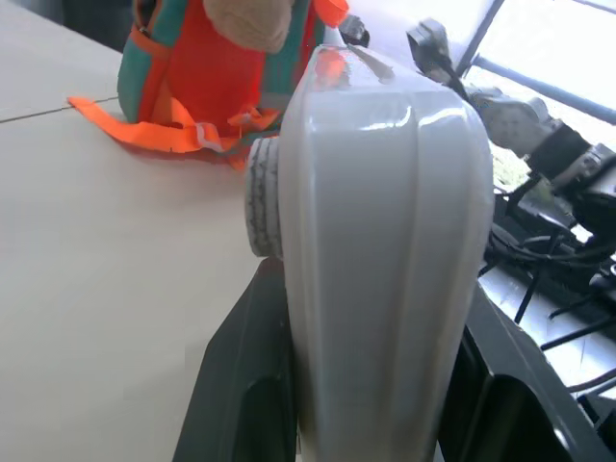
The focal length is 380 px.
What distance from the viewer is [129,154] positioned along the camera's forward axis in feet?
1.083

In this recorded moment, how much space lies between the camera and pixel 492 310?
0.065 meters

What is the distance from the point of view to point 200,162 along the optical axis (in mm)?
364

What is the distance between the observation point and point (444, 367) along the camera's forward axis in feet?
0.193

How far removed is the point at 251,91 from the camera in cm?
36.1

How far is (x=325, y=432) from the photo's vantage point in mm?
62

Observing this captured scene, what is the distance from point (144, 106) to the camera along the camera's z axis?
0.351 m

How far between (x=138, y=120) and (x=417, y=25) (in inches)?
12.07

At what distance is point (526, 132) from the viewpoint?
0.394 meters

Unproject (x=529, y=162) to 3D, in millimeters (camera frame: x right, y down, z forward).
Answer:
(238, -76, 405)

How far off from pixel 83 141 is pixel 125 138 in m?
0.035

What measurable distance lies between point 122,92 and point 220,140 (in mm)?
98

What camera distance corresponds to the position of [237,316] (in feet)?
0.222

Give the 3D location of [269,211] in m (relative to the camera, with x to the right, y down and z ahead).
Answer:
(-0.007, -0.004, 0.066)

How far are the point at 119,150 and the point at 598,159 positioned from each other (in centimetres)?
44.9

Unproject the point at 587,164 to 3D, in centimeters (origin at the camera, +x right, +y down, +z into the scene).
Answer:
(27.6, -6.8, 37.1)

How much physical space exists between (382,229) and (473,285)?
1.7cm
